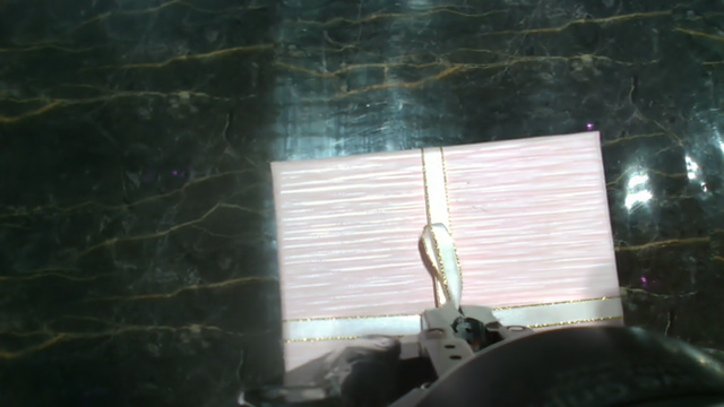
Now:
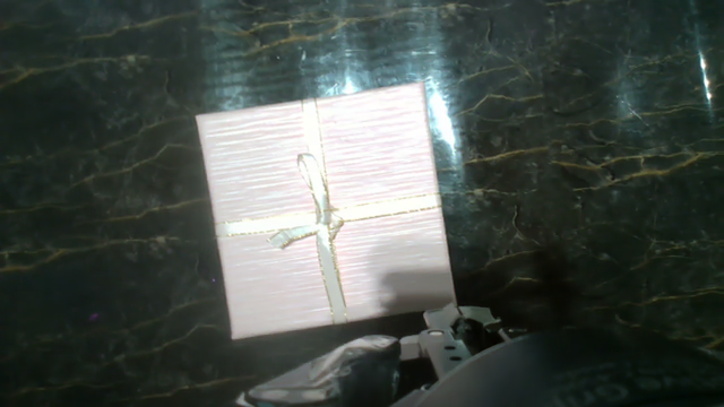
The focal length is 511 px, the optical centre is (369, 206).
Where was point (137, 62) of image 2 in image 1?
[191, 100]
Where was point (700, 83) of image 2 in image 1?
out of view
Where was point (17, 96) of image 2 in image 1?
[34, 131]
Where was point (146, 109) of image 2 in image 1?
[196, 158]
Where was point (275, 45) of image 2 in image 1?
[365, 91]
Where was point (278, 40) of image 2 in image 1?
[370, 85]
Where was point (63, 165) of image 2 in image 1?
[81, 222]
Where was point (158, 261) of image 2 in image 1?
[189, 358]
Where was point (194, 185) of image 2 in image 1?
[247, 259]
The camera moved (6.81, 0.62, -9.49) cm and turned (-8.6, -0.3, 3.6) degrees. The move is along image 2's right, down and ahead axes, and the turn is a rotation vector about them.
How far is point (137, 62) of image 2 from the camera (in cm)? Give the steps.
Match in image 1: (191, 100)
Lens distortion: small
Without the rotation = (191, 100) rotated by (8.6, 0.3, -3.6) degrees = (178, 29)
Shift in x = 178 − 137 = 41 px
Pixels from centre = 178 − 369 = -191 px
Depth = (focal length × move right − pixels from centre × move ahead) ÷ shift = (511 × 6.81 − (-191) × (-9.49)) ÷ 41 = (3479.91 − 1812.59) ÷ 41 = 1667.32 ÷ 41 = 40.7 cm
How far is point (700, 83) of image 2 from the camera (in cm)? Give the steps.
Match in image 1: out of view, so can't triangulate
Depth by eye ≈ 40.5 cm
